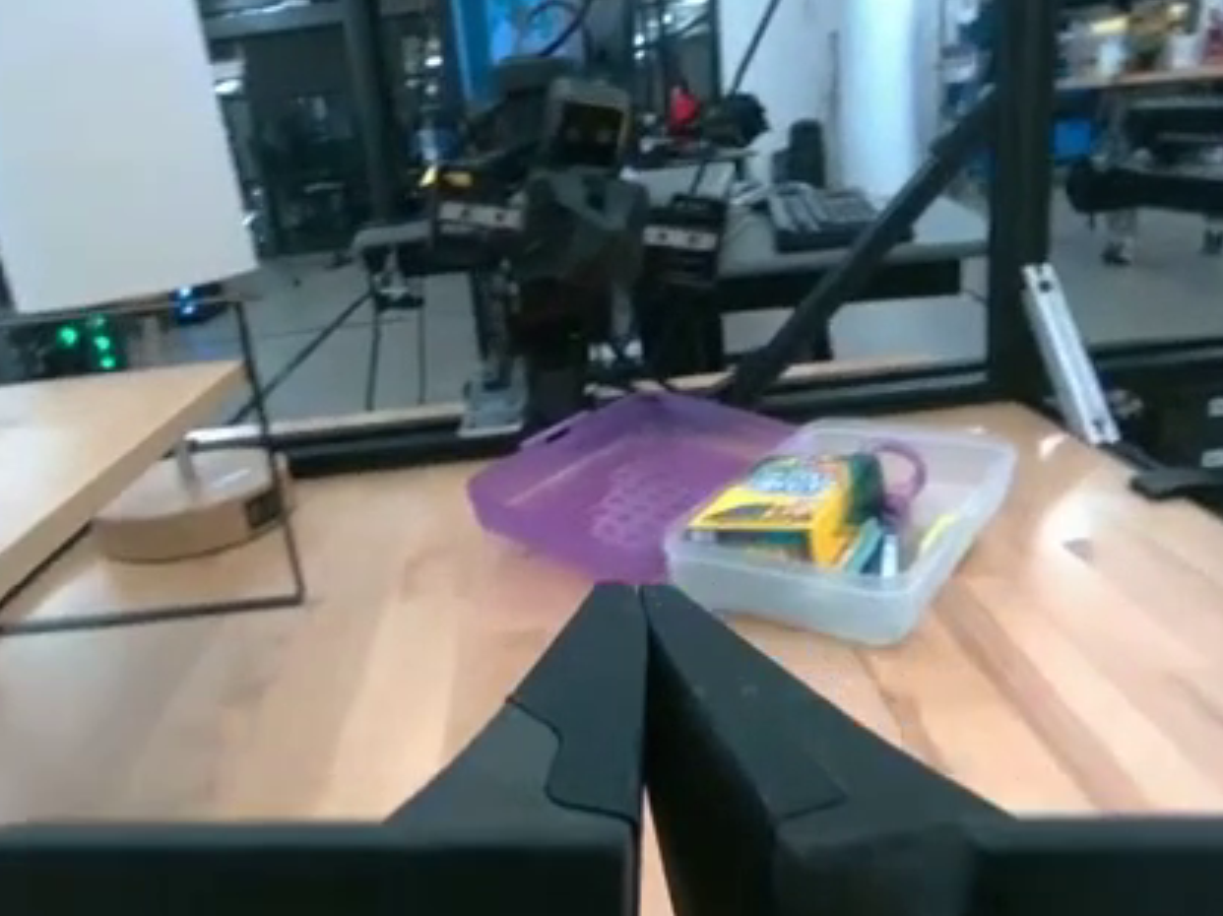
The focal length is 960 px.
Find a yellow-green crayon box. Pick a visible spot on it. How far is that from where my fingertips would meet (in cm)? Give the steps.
Where the fingertips would meet: at (642, 631), depth ≈ 11.0 cm
Yellow-green crayon box: at (778, 512), depth ≈ 49.6 cm
Ahead = object depth - fingertip depth = 49.6 - 11.0 = 38.6 cm
Right of the fingertips ≈ 10.6 cm
Down from the fingertips ≈ 0.6 cm
Straight-line distance = √(ahead² + right² + down²) = √(38.6² + 10.6² + 0.6²) = 40.0 cm
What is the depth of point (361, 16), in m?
1.165
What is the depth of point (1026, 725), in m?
0.377
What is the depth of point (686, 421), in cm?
71.2
